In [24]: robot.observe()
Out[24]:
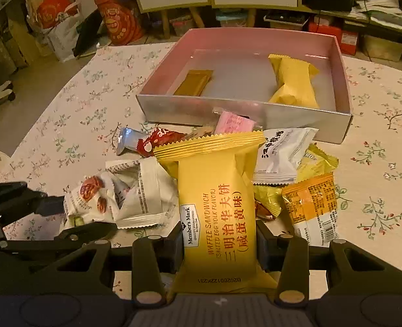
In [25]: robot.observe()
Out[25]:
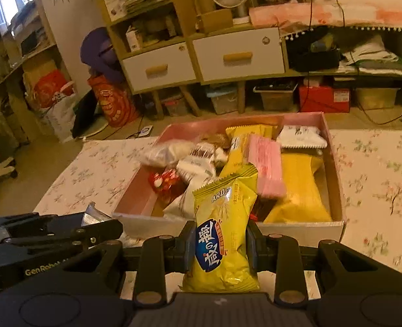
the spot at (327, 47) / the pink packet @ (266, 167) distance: 80.1 centimetres
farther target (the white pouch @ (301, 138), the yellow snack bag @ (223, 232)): the white pouch
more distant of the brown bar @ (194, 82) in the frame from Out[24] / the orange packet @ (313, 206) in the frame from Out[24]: the brown bar
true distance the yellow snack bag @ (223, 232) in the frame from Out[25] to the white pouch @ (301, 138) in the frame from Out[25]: 20.3 centimetres
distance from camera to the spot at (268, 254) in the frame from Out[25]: 9.5 centimetres
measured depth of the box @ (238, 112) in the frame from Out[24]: 25.7 centimetres
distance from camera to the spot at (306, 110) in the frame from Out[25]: 97.9 centimetres
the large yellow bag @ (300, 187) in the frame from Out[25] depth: 22.5 centimetres
